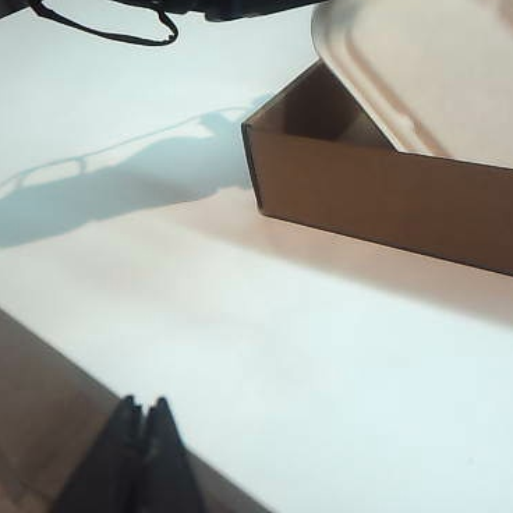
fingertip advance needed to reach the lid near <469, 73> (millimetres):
267
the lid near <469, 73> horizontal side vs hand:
right
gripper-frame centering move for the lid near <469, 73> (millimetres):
right 147, down 52
